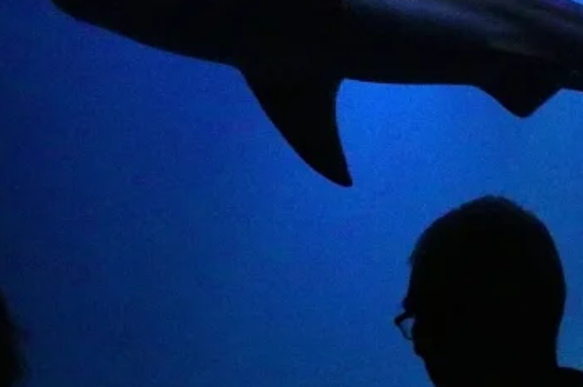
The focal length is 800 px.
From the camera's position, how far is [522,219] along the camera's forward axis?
1.83m

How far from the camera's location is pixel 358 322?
257 ft

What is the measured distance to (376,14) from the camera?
122 inches

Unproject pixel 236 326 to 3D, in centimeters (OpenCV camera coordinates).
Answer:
(-368, 901, 5492)

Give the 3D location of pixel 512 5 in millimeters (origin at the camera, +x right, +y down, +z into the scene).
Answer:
(900, -768, 3205)

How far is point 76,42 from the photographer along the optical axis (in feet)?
126

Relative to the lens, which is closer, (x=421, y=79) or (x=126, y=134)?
(x=421, y=79)

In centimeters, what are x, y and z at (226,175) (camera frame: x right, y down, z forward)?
(-463, -127, 5838)

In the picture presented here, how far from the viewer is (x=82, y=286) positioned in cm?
3646

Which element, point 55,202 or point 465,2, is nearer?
point 465,2

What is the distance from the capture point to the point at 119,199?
42279 mm

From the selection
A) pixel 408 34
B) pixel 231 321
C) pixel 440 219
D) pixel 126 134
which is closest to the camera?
pixel 440 219

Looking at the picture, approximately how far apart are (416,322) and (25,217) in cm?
3433

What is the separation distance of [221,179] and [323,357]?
14.5m

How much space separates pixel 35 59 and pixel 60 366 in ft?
42.8

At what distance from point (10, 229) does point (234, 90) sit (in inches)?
668

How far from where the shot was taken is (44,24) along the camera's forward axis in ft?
115

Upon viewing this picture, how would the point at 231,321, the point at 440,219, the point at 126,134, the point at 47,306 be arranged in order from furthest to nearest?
the point at 231,321
the point at 126,134
the point at 47,306
the point at 440,219

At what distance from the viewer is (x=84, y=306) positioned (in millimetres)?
36011

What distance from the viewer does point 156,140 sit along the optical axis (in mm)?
46208

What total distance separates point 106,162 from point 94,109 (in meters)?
3.00

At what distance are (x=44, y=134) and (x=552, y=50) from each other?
130 feet

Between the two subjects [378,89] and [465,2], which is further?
[378,89]
